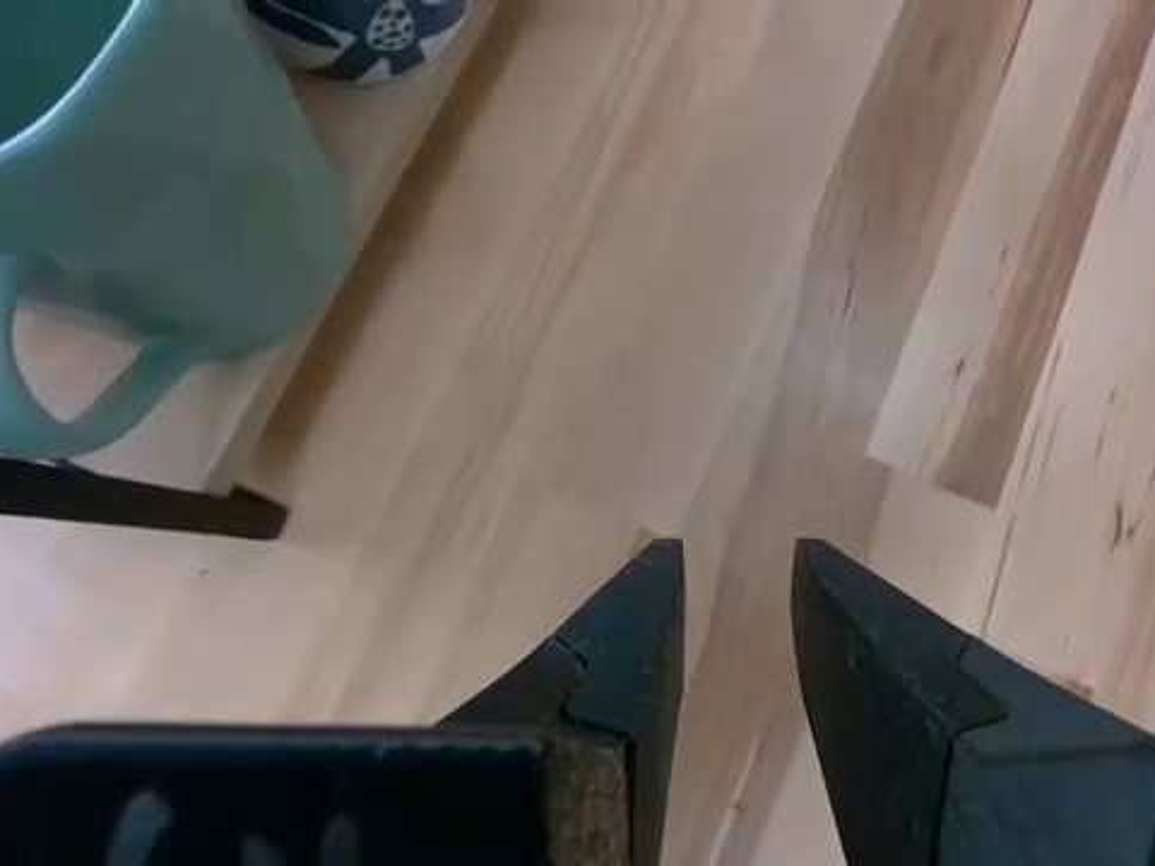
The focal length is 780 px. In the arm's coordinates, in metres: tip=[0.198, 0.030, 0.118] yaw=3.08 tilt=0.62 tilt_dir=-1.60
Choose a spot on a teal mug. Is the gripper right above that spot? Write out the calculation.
Teal mug: pixel (123, 191)
Spot straight below the gripper: (720, 619)
Gap right in the picture ≈ -0.106 m
Gap up in the picture ≈ 0.066 m
Picture right, in the arm's axes = (cos(yaw), sin(yaw)) = (cos(3.08), sin(3.08)) = (-0.998, 0.062)
Picture up, in the arm's axes = (-sin(yaw), cos(yaw)) = (-0.062, -0.998)
Move = gap right × picture right + gap up × picture up = -0.106 × (-0.998, 0.062) + 0.066 × (-0.062, -0.998) = (0.102, -0.072) m
New position = tip + move = (0.198, 0.030) + (0.102, -0.072) = (0.300, -0.042) m
Distance to move = √(0.102² + (-0.072)²) = 0.125 m
Lined up (within 0.02 m)? 0.125 ≥ 0.02, so no
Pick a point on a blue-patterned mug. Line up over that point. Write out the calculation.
Blue-patterned mug: pixel (359, 39)
Spot straight below the gripper: (720, 619)
Gap right in the picture ≈ -0.095 m
Gap up in the picture ≈ 0.145 m
Picture right, in the arm's axes = (cos(yaw), sin(yaw)) = (cos(3.08), sin(3.08)) = (-0.998, 0.062)
Picture up, in the arm's axes = (-sin(yaw), cos(yaw)) = (-0.062, -0.998)
Move = gap right × picture right + gap up × picture up = -0.095 × (-0.998, 0.062) + 0.145 × (-0.062, -0.998) = (0.086, -0.151) m
New position = tip + move = (0.198, 0.030) + (0.086, -0.151) = (0.284, -0.121) m
Distance to move = √(0.086² + (-0.151)²) = 0.174 m
Lined up before the move (within 0.02 m)? 0.174 ≥ 0.02, so no
